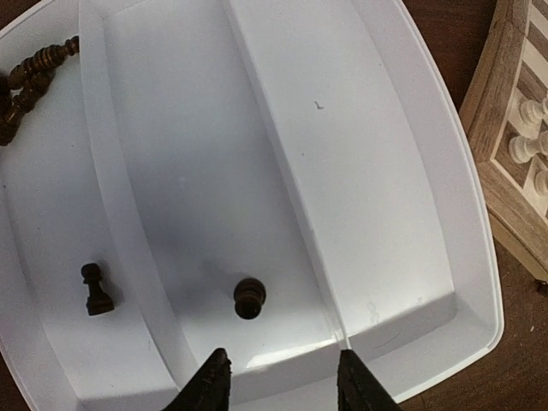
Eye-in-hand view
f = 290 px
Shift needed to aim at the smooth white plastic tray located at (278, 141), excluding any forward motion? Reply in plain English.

The offset is 0.004 meters left and 0.061 meters up.

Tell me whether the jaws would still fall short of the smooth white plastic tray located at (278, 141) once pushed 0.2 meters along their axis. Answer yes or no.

No.

